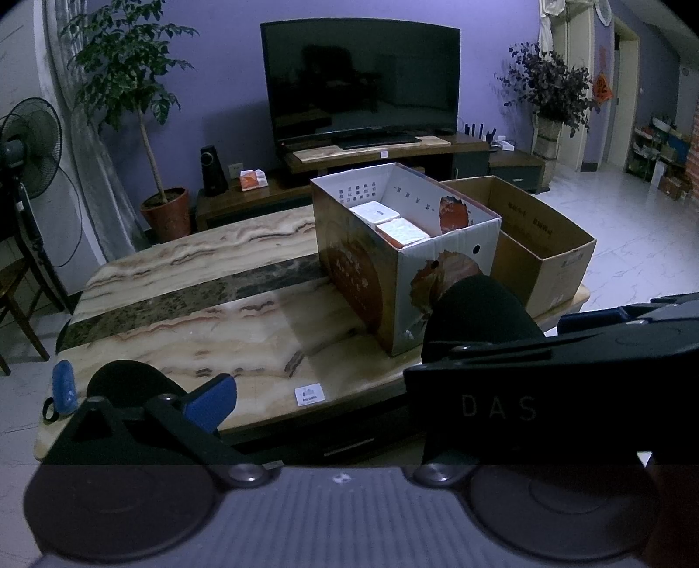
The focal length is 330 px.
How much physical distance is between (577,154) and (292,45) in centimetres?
294.4

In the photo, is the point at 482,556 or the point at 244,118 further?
the point at 244,118

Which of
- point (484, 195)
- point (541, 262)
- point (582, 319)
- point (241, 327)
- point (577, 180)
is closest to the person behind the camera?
point (582, 319)

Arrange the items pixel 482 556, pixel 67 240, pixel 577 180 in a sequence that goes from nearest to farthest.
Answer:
pixel 482 556, pixel 67 240, pixel 577 180

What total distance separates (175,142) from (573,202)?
2.817m

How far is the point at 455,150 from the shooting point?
1.639 meters

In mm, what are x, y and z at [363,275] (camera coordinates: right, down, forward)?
(36, -47, 546)

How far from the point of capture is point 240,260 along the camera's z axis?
0.823 m

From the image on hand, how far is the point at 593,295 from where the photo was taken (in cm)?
121.5

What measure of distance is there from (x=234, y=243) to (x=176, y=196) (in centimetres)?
85.5

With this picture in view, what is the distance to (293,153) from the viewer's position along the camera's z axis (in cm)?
154.0

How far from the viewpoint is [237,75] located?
1.363 metres

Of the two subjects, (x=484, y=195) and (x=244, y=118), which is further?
(x=244, y=118)

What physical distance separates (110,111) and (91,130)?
0.566ft

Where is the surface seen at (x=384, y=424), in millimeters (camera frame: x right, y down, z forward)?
(90, 254, 647)

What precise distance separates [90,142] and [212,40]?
0.810 m

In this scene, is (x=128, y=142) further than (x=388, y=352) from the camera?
Yes

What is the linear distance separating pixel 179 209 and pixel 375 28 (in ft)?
4.438

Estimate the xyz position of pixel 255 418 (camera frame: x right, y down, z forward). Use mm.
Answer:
(-135, 180, 477)

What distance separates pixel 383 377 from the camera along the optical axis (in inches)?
20.66

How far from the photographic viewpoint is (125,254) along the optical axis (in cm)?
142.0

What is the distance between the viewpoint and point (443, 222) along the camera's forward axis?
0.579m

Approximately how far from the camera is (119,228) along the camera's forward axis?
1336 mm
